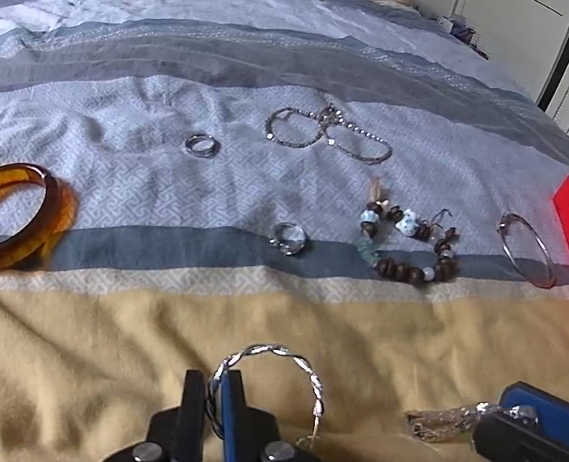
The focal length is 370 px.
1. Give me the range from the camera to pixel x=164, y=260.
Its depth is about 16 cm.
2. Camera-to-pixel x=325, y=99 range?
About 32 cm.
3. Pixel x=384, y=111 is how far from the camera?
Roughly 33 cm.
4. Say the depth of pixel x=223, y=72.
Approximately 31 cm.
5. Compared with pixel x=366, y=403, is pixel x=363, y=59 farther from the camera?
Yes.
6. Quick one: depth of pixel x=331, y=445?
About 12 cm.
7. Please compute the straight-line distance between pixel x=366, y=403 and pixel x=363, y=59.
They're about 43 cm apart.
